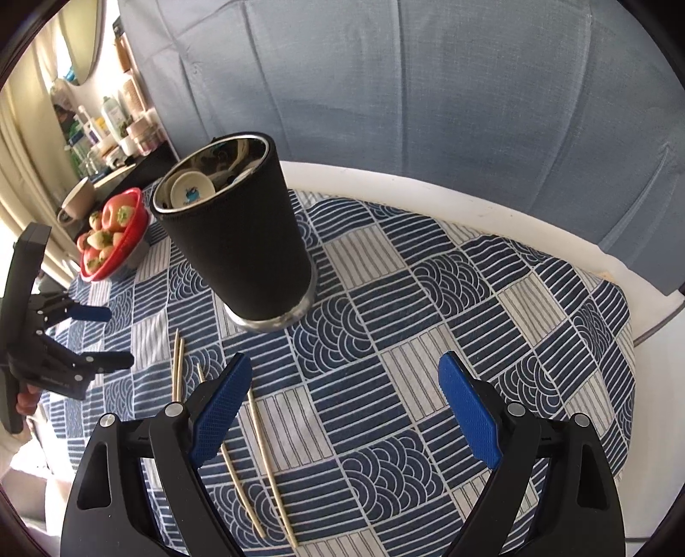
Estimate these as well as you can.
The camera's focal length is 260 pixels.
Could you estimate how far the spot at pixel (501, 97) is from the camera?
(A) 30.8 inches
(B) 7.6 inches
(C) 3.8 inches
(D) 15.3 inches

B

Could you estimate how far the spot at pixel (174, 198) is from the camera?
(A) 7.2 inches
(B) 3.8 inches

A

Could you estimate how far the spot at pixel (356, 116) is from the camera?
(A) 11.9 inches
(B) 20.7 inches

A

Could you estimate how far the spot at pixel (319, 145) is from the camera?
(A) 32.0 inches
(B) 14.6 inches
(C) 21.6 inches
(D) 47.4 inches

B

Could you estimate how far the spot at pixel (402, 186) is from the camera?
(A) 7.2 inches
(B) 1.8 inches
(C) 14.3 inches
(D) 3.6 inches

C

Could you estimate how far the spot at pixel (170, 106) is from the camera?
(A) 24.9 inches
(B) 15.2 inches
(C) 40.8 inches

B

